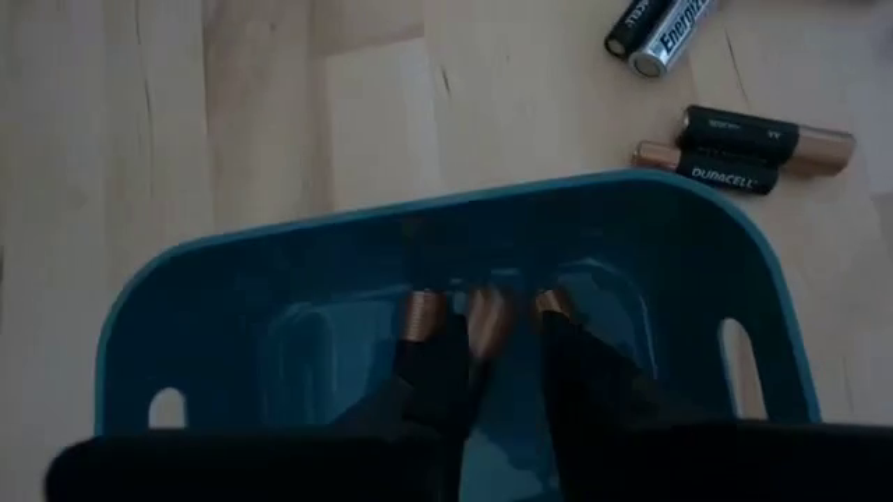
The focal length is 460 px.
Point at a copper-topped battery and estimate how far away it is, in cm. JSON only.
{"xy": [491, 313], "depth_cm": 14.4}
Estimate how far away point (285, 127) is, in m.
0.179
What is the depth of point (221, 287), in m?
0.132
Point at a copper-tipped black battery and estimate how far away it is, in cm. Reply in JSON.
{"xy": [811, 151], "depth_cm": 14.2}
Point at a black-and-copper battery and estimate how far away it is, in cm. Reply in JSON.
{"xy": [634, 27], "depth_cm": 15.6}
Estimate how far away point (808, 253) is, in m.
0.148
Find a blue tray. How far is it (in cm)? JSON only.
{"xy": [253, 322], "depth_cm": 15.3}
